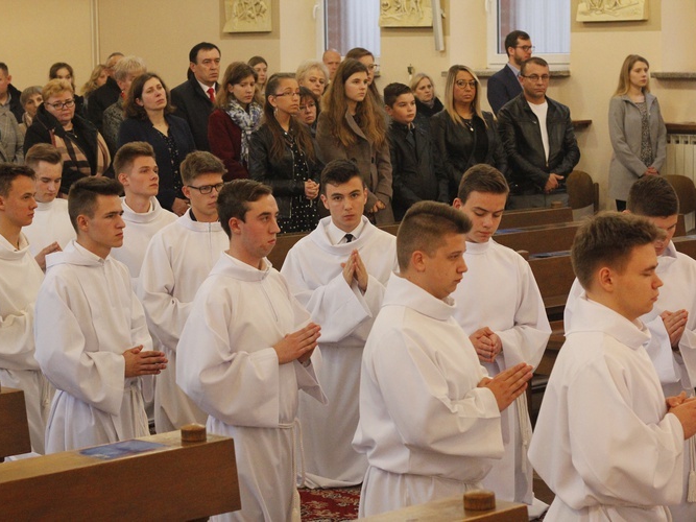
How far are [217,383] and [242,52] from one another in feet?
36.1

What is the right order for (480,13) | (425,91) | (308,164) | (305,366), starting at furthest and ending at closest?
(480,13), (425,91), (308,164), (305,366)

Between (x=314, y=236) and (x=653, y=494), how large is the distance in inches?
120

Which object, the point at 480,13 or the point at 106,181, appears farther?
the point at 480,13

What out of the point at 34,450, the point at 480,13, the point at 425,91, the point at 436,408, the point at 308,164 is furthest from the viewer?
the point at 480,13

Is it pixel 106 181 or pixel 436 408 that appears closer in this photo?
pixel 436 408

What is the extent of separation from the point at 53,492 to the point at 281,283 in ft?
6.26

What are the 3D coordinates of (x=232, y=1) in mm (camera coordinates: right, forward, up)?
(-1466, 15323, 3281)

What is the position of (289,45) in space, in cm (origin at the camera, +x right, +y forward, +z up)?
(-72, 1488, 265)

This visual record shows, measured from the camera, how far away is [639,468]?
141 inches

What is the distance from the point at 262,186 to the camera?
4977 millimetres

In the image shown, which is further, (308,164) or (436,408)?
(308,164)

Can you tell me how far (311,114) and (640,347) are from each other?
17.8 ft

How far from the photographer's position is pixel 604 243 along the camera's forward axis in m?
3.73

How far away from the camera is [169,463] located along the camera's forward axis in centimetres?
364

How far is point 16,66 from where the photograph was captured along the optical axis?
16.1 m

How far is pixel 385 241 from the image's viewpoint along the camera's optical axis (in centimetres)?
632

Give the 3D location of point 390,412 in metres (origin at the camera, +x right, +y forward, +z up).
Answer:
(0.14, 4.01, -0.50)

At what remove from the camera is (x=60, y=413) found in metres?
5.32

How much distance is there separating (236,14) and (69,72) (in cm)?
326

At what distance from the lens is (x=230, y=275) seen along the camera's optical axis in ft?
16.0

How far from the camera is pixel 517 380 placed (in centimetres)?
408

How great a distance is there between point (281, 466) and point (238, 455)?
0.18m
